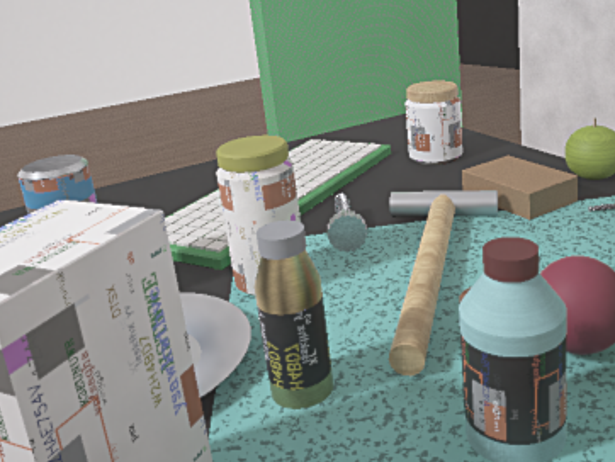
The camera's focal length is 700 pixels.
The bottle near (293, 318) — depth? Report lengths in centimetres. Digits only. 44.1
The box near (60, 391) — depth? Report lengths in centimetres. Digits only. 29.9
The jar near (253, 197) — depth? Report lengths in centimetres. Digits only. 56.9
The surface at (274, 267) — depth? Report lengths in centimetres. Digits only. 43.5
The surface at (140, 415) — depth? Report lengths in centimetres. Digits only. 34.2
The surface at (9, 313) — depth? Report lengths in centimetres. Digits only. 27.3
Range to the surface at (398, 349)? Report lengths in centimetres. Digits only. 47.4
